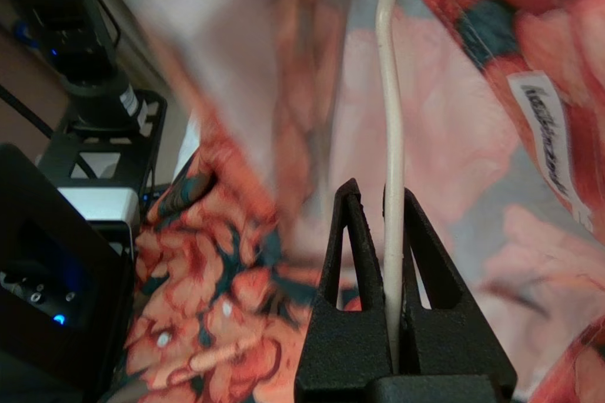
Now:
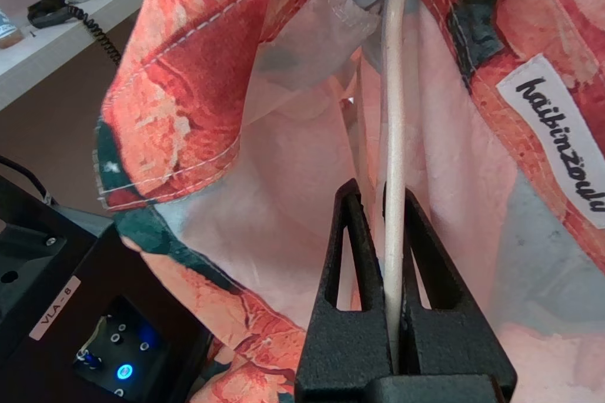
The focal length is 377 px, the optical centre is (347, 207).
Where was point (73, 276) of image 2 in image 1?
out of view
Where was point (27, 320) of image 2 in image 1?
out of view
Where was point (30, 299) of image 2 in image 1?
out of view
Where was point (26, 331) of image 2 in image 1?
out of view
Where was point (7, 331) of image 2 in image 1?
out of view
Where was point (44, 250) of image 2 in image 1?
out of view
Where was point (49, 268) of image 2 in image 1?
out of view
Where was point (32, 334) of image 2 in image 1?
out of view
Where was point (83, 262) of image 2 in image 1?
out of view
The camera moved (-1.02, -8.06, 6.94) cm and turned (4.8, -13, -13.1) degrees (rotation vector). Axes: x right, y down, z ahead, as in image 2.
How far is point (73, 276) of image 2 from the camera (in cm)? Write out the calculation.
Same point in image 1: out of view, so can't triangulate
Depth by eye: about 23.4 cm
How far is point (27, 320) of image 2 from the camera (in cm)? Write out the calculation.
Same point in image 1: out of view, so can't triangulate
Depth by eye: about 21.0 cm
